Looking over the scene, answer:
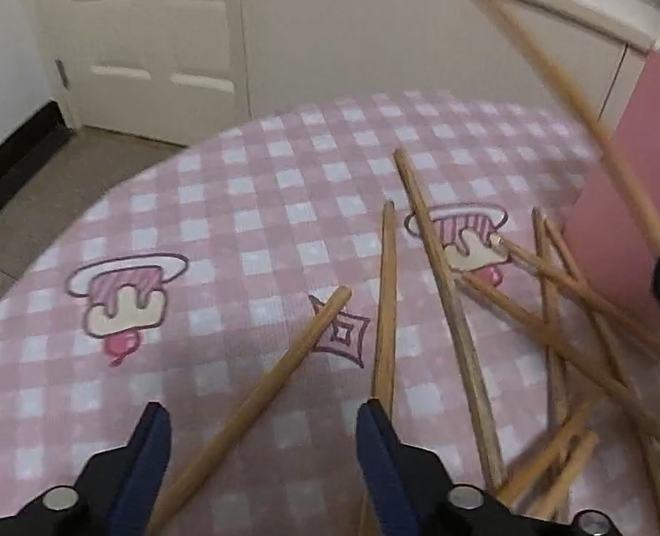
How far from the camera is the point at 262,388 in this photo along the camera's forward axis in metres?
0.151

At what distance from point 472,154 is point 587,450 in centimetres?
16.6

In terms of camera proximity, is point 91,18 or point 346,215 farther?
point 91,18

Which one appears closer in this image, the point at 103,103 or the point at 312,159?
the point at 312,159

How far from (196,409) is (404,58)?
0.385 metres

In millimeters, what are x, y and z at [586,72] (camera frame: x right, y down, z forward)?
(243, -181, 348)

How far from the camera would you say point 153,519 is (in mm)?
120

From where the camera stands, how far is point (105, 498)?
70 millimetres

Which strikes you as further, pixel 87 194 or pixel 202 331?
pixel 87 194

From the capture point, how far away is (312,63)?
45.0 centimetres

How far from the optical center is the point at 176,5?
957mm

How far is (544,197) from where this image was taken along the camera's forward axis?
0.227 m

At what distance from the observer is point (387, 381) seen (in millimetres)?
156

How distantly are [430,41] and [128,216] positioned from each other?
1.078 ft

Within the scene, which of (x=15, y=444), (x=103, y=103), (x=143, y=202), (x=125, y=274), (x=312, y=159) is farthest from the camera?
(x=103, y=103)

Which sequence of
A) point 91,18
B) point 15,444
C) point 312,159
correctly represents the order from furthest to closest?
point 91,18, point 312,159, point 15,444

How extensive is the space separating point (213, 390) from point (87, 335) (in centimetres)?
5.7

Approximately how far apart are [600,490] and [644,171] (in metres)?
0.120

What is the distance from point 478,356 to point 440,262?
0.043 metres

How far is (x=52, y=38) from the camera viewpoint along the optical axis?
1.113 m

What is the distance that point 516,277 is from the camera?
0.192 m

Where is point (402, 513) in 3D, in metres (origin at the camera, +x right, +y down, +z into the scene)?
(0.015, 0.047, 0.078)

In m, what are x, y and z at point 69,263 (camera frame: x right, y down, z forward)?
(-0.116, -0.003, 0.180)
